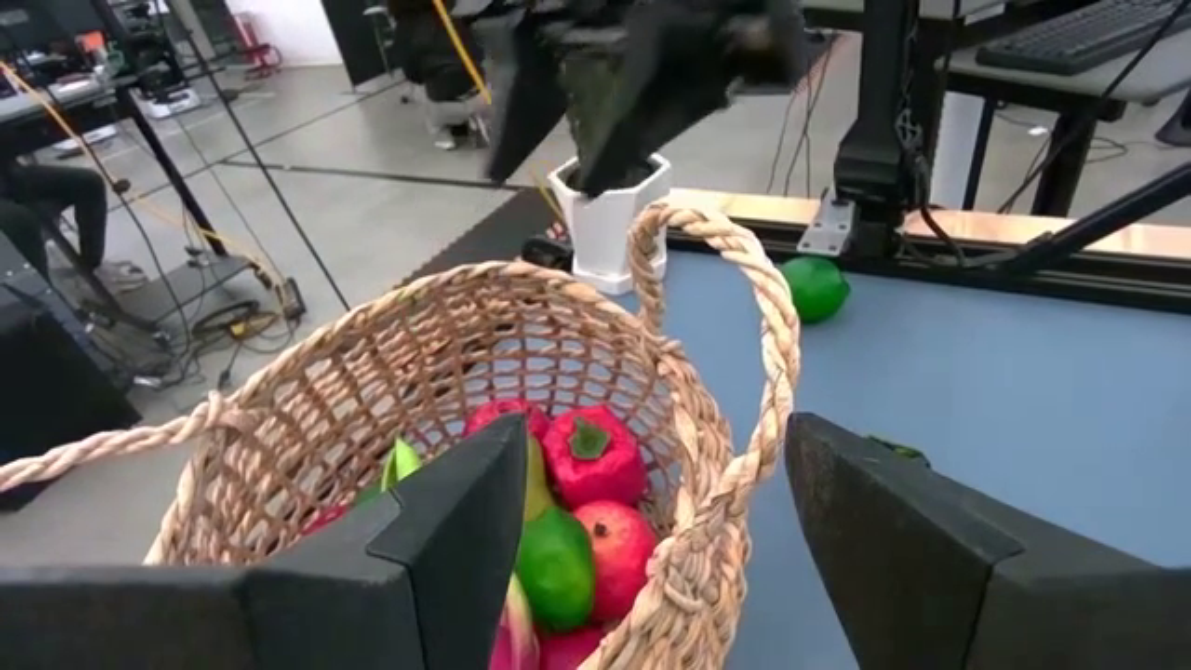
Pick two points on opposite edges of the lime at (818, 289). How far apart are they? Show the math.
Real size ~ 6.8 cm
Opposite edges: (802, 257), (831, 315)
Size in pixels = sqrt((831 - 802)**2 + (315 - 257)**2) = 65 px
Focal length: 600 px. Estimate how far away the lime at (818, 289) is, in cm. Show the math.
Depth = focal length * real size / size in pixels = 600 * 6.8 / 65 = 62.8 cm
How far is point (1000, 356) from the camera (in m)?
0.56
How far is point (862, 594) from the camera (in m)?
0.08
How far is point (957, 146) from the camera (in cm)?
168.0
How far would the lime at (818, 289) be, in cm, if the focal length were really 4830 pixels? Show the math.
Depth = focal length * real size / size in pixels = 4830 * 6.8 / 65 = 505.3 cm
